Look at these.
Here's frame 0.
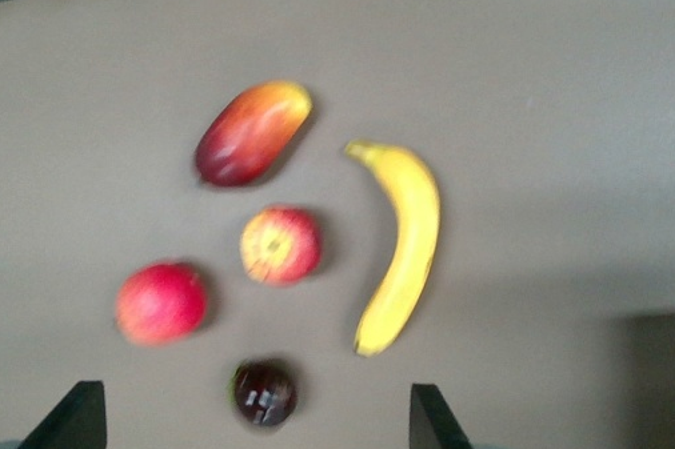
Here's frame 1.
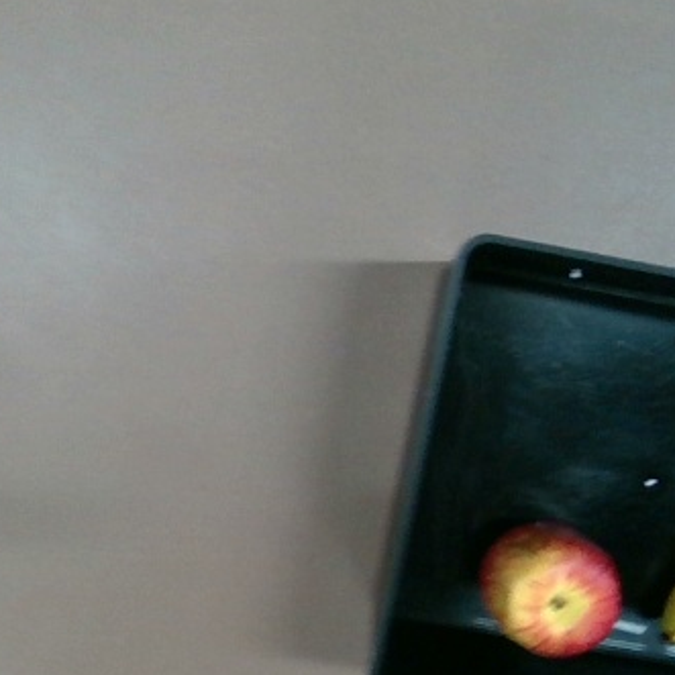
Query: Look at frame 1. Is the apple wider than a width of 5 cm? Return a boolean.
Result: True
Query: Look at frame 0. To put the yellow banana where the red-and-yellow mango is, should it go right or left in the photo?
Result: Left.
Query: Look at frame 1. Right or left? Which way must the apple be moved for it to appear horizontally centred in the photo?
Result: Left.
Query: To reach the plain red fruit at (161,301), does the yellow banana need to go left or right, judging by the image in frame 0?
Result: Left.
